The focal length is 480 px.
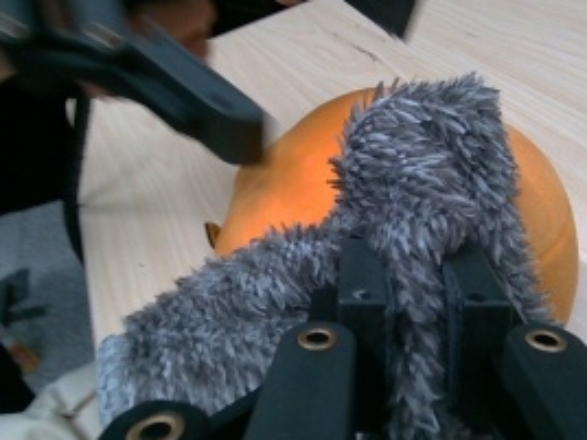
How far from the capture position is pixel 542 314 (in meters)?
0.090

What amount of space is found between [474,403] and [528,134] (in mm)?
252

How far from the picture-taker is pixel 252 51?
490 millimetres

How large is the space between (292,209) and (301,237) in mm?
26

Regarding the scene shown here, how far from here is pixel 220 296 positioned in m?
0.102

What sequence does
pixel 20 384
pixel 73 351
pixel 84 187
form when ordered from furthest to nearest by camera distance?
pixel 73 351 → pixel 20 384 → pixel 84 187

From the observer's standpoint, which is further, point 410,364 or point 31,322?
point 31,322

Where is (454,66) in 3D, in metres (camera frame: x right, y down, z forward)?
(0.127, -0.121, 0.364)

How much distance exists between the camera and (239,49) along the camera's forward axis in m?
0.506

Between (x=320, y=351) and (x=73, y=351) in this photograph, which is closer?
(x=320, y=351)

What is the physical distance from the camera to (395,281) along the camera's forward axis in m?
0.083

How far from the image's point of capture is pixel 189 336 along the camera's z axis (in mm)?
99

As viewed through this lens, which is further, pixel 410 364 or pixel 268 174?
pixel 268 174

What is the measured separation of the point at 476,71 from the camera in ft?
1.153

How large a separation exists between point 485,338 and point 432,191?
0.030 m

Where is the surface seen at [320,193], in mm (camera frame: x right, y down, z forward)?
(8, -7, 127)

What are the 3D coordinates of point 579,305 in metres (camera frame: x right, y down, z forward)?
(0.123, 0.037, 0.190)

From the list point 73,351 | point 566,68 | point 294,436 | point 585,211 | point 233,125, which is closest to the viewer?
point 294,436

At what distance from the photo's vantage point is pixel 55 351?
122.7 centimetres

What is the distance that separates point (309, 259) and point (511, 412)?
4.8 centimetres

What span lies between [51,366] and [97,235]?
102.8cm

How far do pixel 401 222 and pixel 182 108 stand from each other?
7.3 centimetres

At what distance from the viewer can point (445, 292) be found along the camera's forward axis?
0.260 ft
